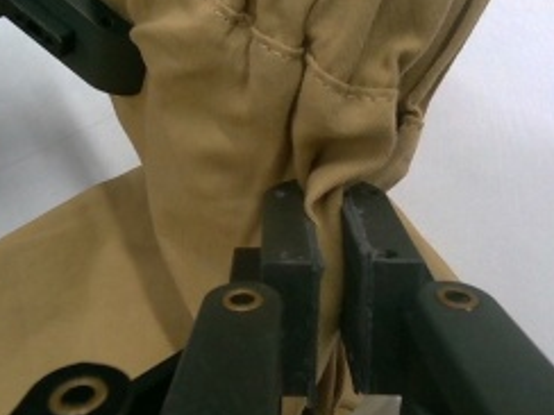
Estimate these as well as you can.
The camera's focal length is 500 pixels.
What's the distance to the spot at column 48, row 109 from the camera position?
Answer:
Approx. 284 millimetres.
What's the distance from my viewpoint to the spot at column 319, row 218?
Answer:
Approx. 95 millimetres.
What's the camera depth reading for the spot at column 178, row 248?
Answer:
Approx. 131 millimetres.
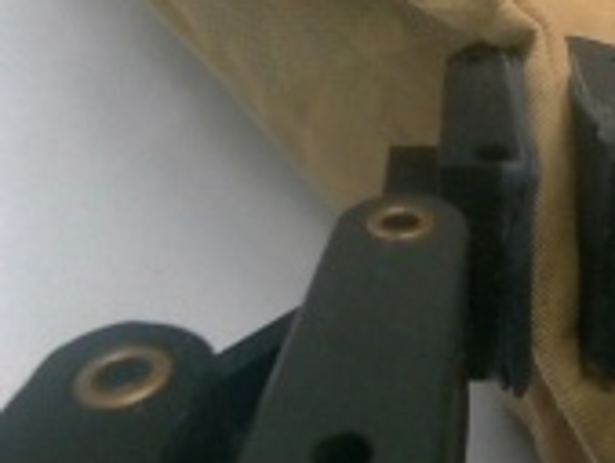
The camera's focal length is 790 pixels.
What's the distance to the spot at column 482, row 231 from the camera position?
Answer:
Approx. 85 millimetres.
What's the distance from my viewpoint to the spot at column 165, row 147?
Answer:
Approx. 181 millimetres.
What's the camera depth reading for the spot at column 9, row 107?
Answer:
Approx. 183 millimetres.
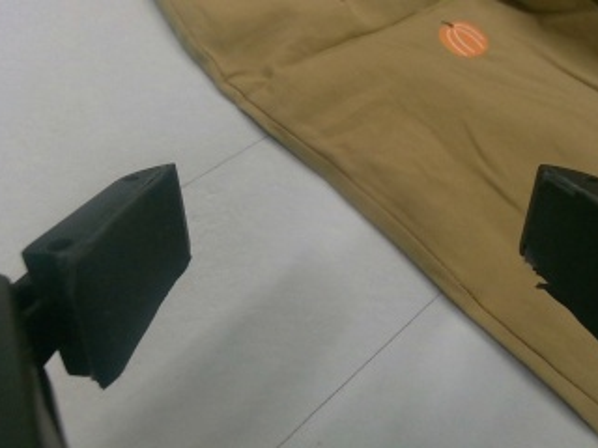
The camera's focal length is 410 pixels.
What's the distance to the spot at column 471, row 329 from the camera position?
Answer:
Approx. 137 millimetres.
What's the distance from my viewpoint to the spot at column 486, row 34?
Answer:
Approx. 204 millimetres.
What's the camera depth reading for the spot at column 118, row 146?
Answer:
Approx. 169 millimetres.
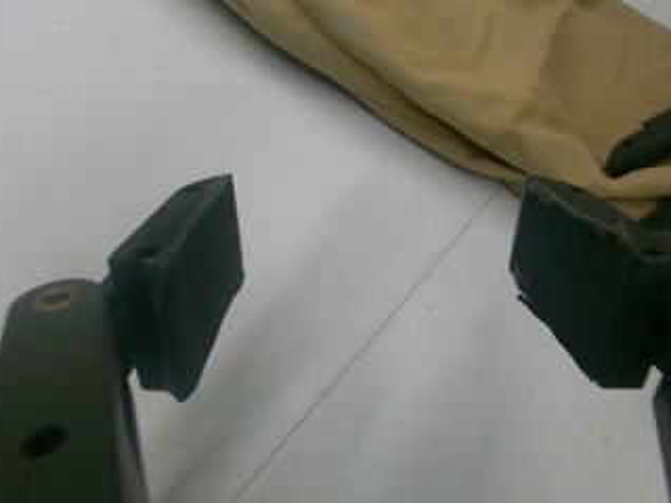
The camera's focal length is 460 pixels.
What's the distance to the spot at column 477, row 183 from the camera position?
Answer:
Approx. 183 millimetres.
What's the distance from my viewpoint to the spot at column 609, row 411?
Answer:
Approx. 147 millimetres.
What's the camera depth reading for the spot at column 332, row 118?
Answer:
Approx. 185 millimetres.
